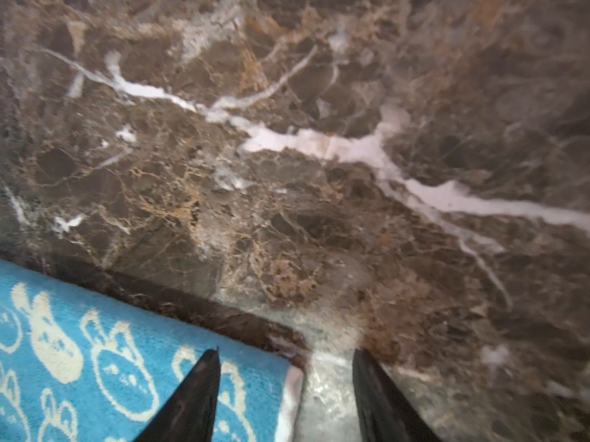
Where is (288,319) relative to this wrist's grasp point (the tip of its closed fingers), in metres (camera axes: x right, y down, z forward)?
(0.002, -0.010, 0.016)

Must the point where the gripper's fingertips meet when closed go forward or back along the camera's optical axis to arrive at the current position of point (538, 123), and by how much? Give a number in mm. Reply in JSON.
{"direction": "back", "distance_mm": 17}

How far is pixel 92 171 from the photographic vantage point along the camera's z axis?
0.13m

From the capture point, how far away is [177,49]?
10.8cm

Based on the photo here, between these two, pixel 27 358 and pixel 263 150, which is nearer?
pixel 263 150

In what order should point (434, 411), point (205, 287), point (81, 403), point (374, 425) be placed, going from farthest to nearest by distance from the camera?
1. point (81, 403)
2. point (205, 287)
3. point (434, 411)
4. point (374, 425)

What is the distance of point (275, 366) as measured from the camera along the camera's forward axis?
107mm

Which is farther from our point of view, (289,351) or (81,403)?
(81,403)

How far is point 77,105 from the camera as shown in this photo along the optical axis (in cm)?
12.9

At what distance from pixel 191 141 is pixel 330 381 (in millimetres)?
117

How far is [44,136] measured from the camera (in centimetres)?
14.0

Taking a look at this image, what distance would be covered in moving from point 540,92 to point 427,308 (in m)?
0.07

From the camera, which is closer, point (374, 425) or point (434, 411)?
point (374, 425)

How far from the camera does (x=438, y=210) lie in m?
0.09

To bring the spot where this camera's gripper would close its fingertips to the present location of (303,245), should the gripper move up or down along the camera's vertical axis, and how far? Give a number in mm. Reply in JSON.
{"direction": "up", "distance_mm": 41}

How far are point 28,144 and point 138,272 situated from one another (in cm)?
10.5

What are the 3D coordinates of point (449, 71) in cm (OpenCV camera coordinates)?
(4.9, -4.5, 8.2)

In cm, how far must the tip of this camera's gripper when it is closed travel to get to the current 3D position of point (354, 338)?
3.1

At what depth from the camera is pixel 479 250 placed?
0.09 meters

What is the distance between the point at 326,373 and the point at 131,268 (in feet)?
0.37

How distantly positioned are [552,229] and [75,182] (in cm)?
21.5

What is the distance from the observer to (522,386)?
8.8cm

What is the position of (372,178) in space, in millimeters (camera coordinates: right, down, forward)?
(28, -14, 92)

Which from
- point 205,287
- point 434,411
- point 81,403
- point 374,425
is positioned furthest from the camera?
point 81,403

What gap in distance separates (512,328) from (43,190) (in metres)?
0.24

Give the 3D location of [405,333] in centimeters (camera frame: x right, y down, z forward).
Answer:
(4.2, 4.0, 9.6)

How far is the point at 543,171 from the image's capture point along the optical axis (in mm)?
79
